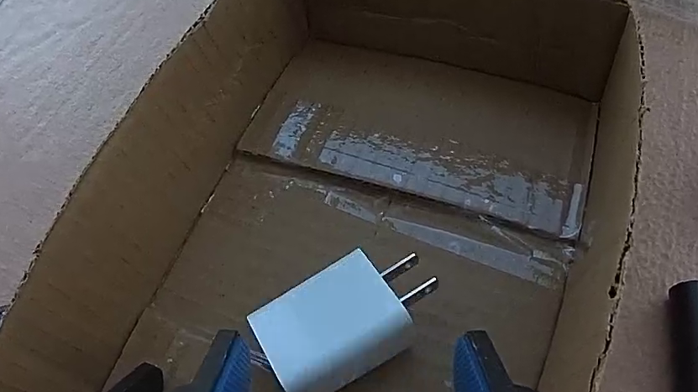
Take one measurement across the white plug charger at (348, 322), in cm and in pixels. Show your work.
True span ≈ 3.7 cm
Opposite edges: (318, 272), (376, 367)
Span in pixels = √((376 − 318)² + (367 − 272)²) = 111 px
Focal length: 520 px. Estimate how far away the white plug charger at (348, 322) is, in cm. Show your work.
Distance = focal length × true span ÷ span in pixels = 520 × 3.7 ÷ 111 = 17.3 cm
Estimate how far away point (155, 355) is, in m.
0.19
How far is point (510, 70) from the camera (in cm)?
22.8
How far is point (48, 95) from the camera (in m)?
0.29
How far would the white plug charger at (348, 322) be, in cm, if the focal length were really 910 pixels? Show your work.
Distance = focal length × true span ÷ span in pixels = 910 × 3.7 ÷ 111 = 30.3 cm
